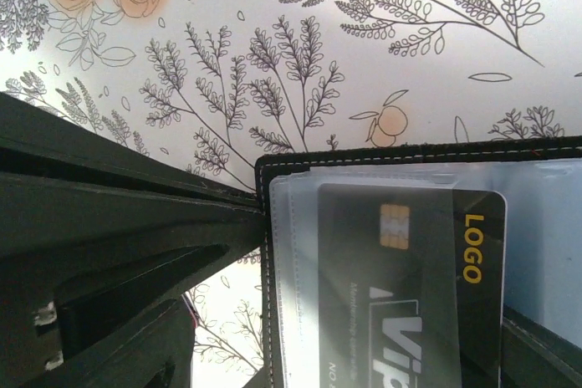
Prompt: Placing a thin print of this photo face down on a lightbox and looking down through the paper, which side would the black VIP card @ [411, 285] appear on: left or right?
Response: Left.

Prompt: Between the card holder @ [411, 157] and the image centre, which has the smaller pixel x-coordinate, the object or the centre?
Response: The centre.

